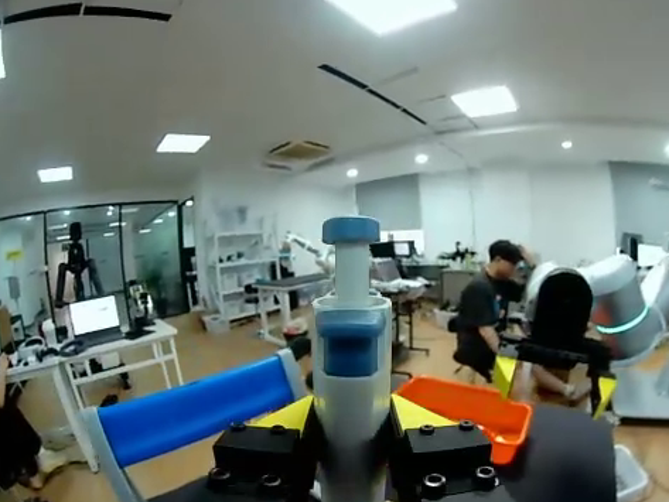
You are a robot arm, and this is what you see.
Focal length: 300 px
1. How far is the point at 323,69 from me, looking through this camera? Give it in feet.
7.0 ft.
2. Looking at this photo, is the point at 239,77 farther from the camera than the upright pipette seen at 350,342? Reply YES or NO.
YES.
3. Which has more distance from the camera: the point at 129,187 or the point at 234,337?
The point at 129,187.
4. Let me know the depth of the point at 300,215. Give it in feet.
19.3 ft.
5. distance from the point at 300,215 to the upright pipette seen at 350,342? Give it in feet.
19.3 ft.
